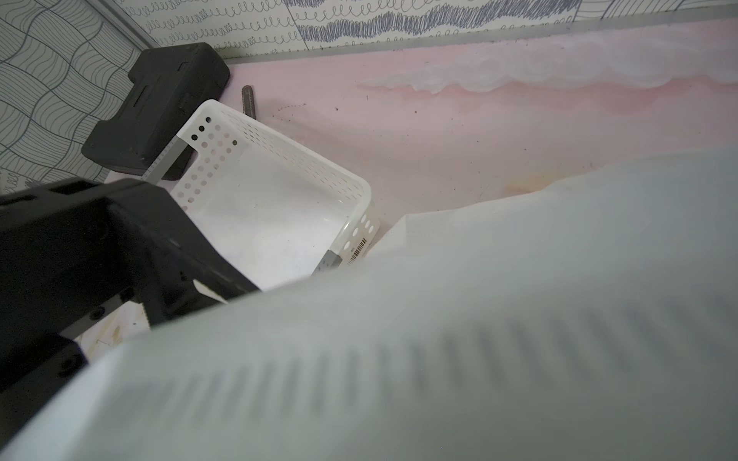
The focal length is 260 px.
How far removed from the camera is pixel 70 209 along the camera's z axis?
0.301ft

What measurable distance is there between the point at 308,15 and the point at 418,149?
0.987ft

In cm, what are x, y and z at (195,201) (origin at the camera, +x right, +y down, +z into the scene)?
(-25.5, -3.3, 38.7)

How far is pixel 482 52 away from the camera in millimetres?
345

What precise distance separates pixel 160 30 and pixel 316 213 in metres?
0.560

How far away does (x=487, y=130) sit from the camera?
305 mm

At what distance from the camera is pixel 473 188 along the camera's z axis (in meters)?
0.286

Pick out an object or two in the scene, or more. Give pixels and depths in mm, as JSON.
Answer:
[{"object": "white basket", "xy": [271, 207], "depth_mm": 359}]

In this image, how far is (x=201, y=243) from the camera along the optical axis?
0.105 meters

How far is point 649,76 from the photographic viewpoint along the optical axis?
271 millimetres

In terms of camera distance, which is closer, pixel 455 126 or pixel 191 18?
pixel 455 126

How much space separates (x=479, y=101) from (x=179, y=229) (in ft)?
1.116

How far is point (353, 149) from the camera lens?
1.165 ft

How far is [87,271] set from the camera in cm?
10.5

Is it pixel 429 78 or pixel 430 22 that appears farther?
pixel 430 22

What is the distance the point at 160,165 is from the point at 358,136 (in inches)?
10.34

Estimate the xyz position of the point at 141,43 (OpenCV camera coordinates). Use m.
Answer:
(-0.491, -0.370, 0.564)

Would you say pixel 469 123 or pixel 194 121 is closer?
pixel 469 123
